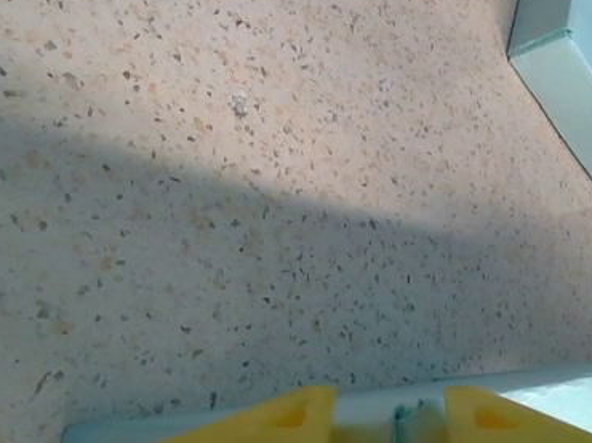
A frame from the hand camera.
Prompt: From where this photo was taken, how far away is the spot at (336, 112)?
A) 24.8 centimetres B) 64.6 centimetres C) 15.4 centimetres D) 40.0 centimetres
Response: A

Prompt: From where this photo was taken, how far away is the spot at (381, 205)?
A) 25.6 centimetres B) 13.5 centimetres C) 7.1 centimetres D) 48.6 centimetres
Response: A

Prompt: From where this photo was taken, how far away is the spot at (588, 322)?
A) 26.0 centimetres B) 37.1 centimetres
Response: B

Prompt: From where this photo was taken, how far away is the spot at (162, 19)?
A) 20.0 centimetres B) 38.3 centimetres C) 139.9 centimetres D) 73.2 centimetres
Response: A

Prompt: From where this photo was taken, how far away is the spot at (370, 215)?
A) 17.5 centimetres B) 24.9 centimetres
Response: B

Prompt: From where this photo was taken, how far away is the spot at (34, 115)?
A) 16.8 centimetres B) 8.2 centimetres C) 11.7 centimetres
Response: A

